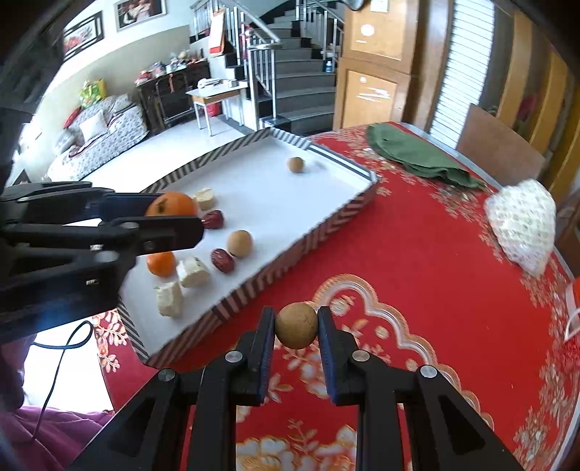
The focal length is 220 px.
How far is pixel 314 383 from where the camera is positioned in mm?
164

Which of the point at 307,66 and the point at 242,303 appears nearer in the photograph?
the point at 242,303

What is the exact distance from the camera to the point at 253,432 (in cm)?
13.8

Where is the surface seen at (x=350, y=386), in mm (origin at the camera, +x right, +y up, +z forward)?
(21, -45, 66)

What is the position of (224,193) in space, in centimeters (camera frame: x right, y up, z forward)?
(-9.3, 8.8, 29.1)

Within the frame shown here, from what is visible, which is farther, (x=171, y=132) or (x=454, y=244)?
(x=171, y=132)

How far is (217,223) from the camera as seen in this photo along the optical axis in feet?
0.812

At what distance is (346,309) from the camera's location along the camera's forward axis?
0.660ft

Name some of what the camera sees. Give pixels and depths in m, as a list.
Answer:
- small brown longan (296, 325): 0.107 m
- red tablecloth (417, 254): 0.237 m
- tray (326, 225): 0.221 m

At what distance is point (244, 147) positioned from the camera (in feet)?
1.114

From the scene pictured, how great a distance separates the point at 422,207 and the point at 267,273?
9.85 inches

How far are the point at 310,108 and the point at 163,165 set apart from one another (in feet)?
5.465

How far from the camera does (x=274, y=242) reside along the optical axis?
0.242m

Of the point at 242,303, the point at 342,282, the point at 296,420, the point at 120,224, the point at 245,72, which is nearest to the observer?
the point at 120,224

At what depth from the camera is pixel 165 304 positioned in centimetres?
17.4

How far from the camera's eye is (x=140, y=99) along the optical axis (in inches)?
74.77

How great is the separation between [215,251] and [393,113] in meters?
1.023

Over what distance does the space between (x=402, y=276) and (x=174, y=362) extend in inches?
9.58
